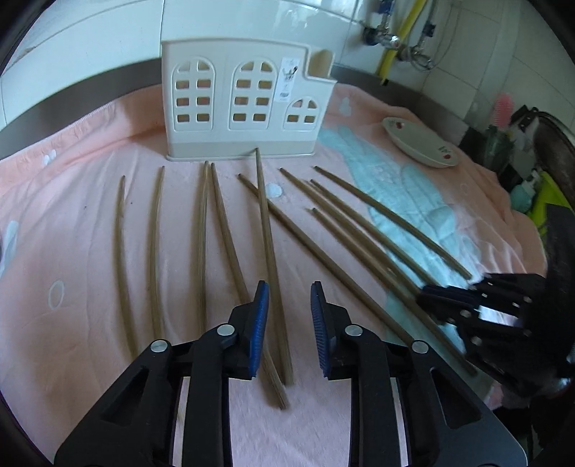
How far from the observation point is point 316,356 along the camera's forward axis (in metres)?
0.127

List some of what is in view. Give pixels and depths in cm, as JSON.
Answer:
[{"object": "holder", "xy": [244, 111], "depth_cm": 20.2}]

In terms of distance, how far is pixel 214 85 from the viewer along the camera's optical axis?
168 millimetres

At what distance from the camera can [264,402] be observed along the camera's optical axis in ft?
0.336

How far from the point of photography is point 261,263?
0.543 ft

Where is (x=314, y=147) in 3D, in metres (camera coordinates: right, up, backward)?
(0.033, 0.114, -0.282)

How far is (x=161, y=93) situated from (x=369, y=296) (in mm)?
353

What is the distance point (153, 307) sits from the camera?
12.4 centimetres

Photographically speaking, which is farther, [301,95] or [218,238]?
[301,95]

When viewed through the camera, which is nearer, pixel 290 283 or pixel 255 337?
pixel 255 337

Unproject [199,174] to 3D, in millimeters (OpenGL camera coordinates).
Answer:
(-96, 62, -217)

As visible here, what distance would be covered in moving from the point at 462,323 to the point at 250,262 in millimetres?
175

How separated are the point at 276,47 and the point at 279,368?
260 mm

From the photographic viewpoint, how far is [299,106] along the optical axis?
0.219 meters

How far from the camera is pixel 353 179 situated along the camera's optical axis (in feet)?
0.877

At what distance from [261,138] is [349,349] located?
22.8 centimetres

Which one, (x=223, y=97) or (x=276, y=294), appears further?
(x=223, y=97)

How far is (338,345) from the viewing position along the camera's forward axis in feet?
0.230
